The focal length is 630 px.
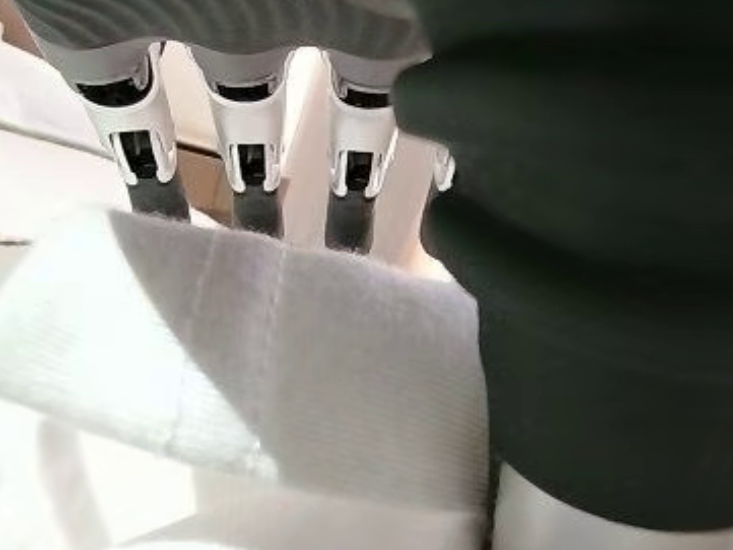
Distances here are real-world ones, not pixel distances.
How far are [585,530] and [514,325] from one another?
0.03 meters

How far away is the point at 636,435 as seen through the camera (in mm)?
63

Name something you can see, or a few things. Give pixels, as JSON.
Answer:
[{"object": "ribbed white hem", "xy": [238, 368]}]

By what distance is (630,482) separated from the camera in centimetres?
6.6

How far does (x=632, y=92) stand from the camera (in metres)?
0.05

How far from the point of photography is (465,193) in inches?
2.66

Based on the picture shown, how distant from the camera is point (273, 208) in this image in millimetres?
182

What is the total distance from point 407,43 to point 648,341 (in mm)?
52

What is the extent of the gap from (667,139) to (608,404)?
0.081ft

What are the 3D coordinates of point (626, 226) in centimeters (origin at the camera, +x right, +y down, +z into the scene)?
(2.1, -0.4, 5.7)

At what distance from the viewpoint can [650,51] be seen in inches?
2.04

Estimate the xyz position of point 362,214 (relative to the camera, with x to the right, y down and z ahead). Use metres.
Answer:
(-0.002, -0.016, 0.176)

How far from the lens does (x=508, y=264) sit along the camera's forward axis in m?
0.06

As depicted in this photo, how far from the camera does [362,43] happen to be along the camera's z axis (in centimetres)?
9.1

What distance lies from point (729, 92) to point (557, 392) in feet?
0.10
